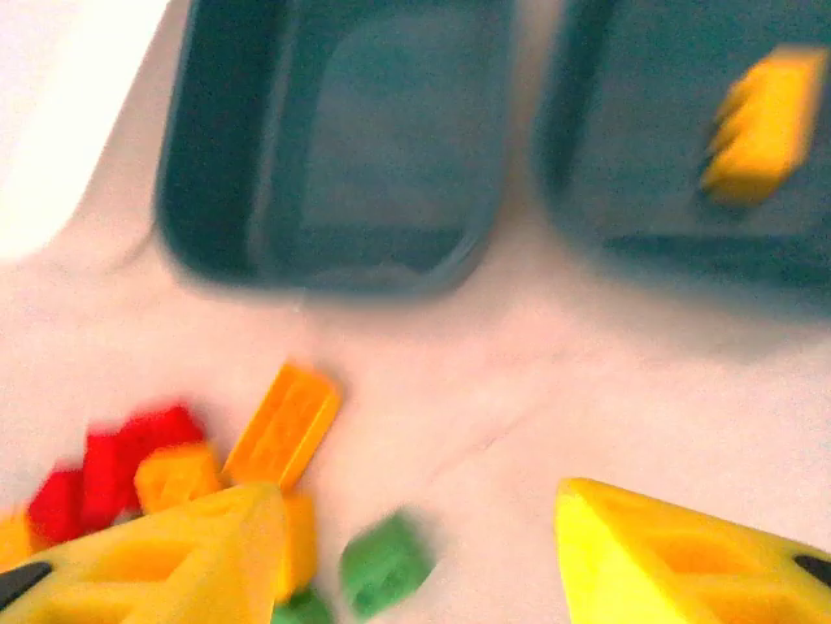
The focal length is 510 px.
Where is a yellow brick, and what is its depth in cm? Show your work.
Location: (177, 475)
Edge pixels: (136, 487), (215, 461)
Size in pixels = sqrt((215 - 136)^2 + (487 - 461)^2) = 83 px
Physical size: about 3.9 cm
Depth = focal length * physical size / size in pixels = 510 * 3.9 / 83 = 24.0 cm
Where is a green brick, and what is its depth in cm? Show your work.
Location: (384, 562)
Edge pixels: (343, 588), (421, 543)
Size in pixels = sqrt((421 - 343)^2 + (588 - 543)^2) = 90 px
Physical size: about 4.2 cm
Depth = focal length * physical size / size in pixels = 510 * 4.2 / 90 = 23.8 cm
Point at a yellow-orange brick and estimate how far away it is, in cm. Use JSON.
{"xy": [299, 558], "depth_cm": 24.1}
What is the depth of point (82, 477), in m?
0.276
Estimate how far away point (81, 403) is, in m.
0.316
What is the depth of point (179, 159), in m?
0.252
